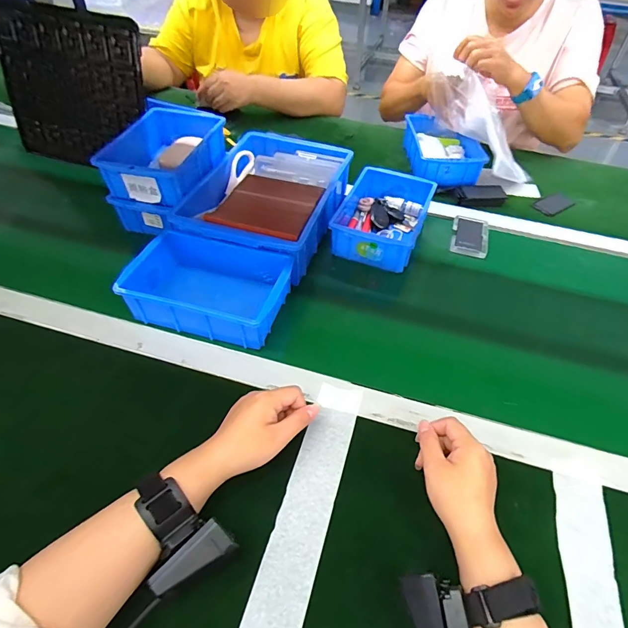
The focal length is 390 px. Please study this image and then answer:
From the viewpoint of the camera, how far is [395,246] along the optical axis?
1.926ft

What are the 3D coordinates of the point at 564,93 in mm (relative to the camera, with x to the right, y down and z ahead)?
(545, -477, 835)

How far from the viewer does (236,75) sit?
0.898m

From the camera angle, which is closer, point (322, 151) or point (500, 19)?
point (322, 151)

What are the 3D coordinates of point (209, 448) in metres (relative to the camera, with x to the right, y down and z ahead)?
(-0.100, 0.131, 0.378)

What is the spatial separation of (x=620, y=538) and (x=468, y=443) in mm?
186

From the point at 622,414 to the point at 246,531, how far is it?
1.610ft

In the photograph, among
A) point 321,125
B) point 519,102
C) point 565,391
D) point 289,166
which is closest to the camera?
point 565,391

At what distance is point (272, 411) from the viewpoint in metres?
0.388

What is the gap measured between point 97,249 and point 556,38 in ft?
3.945

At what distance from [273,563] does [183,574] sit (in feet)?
0.259

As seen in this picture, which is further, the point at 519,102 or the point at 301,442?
the point at 519,102

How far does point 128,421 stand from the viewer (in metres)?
0.504

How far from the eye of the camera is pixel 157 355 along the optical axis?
0.510 metres

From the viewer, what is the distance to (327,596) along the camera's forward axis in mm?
334

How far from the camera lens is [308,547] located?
0.360m

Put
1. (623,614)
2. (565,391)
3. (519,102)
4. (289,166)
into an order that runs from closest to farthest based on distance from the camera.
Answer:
(623,614), (565,391), (289,166), (519,102)

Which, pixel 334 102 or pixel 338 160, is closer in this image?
pixel 338 160

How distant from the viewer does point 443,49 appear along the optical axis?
943 mm

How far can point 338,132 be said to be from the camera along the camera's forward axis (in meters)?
0.938

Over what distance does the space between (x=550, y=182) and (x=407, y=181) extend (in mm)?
336

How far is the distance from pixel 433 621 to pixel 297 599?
11.8 centimetres

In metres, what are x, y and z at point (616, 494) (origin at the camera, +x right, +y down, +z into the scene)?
(0.323, 0.192, 0.386)
